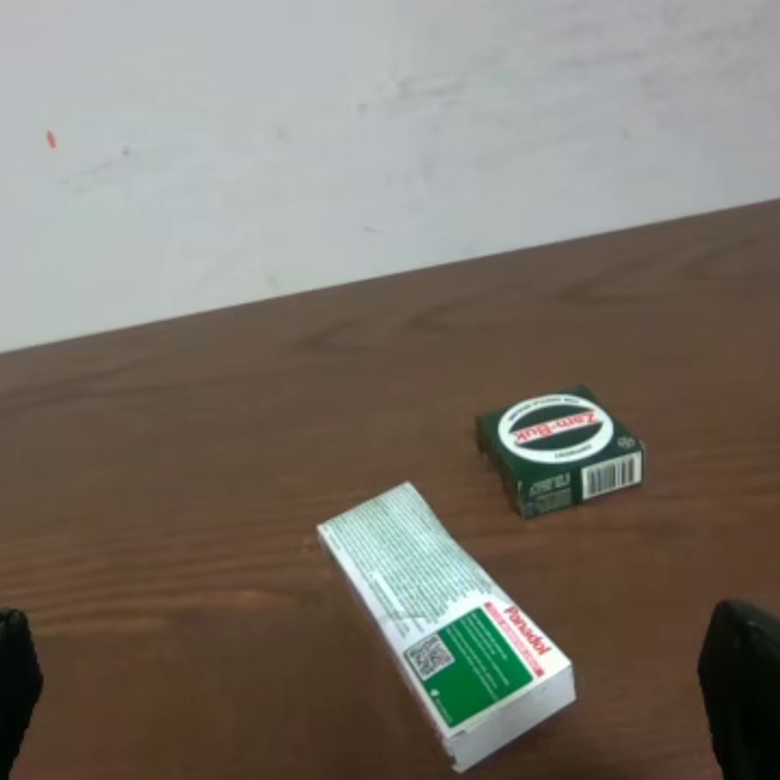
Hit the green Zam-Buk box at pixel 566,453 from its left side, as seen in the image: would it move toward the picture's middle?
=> No.
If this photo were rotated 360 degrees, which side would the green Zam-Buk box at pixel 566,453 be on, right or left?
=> Right.
